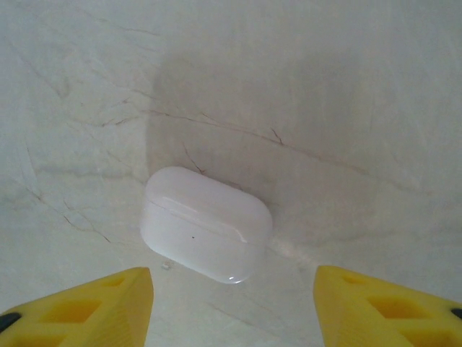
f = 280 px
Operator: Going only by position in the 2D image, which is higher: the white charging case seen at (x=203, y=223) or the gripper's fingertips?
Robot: The white charging case seen at (x=203, y=223).
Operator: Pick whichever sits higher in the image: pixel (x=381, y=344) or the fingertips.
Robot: The fingertips.
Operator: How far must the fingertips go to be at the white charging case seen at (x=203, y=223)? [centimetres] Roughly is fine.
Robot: 3 centimetres.
